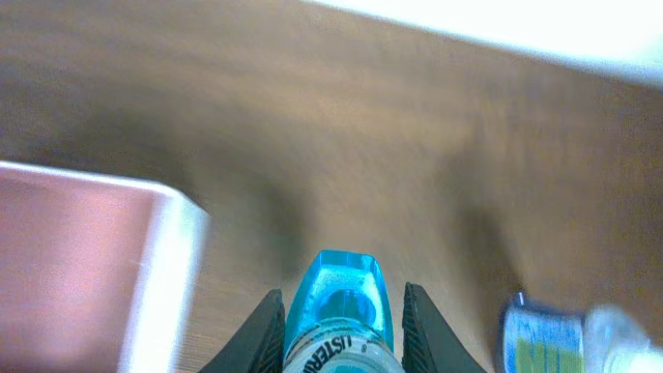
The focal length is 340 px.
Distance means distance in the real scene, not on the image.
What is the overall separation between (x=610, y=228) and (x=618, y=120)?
0.432 ft

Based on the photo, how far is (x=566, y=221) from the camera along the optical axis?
0.34 meters

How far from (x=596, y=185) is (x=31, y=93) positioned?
0.56 meters

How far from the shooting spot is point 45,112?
0.30 m

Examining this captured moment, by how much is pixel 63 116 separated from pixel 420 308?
35.3 centimetres

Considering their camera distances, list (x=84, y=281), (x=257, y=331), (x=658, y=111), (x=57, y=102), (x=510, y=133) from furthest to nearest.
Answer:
(x=658, y=111) → (x=510, y=133) → (x=57, y=102) → (x=84, y=281) → (x=257, y=331)

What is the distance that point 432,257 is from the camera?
1.030 ft

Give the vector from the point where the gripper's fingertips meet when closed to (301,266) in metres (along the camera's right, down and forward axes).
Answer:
(-0.023, 0.037, 0.201)

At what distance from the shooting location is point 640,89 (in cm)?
40.0

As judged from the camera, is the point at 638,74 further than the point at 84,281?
Yes

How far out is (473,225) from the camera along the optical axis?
1.074 ft

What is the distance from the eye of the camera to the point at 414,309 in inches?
3.10

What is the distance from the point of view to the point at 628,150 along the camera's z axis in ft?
1.23

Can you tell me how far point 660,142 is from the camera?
38.5 centimetres

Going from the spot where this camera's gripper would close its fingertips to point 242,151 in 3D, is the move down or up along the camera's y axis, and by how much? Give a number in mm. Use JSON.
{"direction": "up", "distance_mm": 66}

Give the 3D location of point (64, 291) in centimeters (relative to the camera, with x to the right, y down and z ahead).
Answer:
(-21.1, 8.5, 26.6)

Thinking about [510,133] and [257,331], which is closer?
[257,331]

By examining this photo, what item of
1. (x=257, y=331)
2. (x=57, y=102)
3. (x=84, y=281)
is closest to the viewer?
(x=257, y=331)

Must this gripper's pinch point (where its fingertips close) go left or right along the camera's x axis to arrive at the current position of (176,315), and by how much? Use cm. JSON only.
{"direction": "left", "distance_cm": 11.6}

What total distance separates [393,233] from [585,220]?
0.21 meters

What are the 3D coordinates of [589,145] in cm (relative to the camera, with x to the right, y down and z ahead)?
(29.1, -4.4, 37.0)

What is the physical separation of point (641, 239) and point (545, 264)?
0.12 meters

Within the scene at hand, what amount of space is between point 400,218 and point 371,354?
254 millimetres

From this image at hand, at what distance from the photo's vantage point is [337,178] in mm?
320

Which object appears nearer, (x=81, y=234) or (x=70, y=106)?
(x=81, y=234)

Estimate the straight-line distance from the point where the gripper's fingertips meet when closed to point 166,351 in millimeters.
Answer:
210

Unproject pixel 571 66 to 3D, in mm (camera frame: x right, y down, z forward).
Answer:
(287, -140, 394)
